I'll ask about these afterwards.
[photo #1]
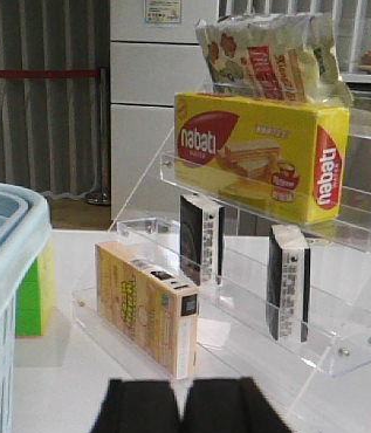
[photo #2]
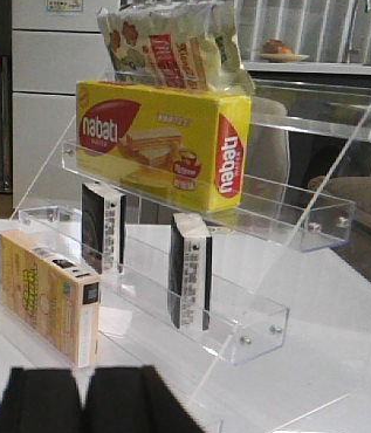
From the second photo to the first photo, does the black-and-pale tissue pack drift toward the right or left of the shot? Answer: Right
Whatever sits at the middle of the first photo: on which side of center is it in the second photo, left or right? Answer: Left
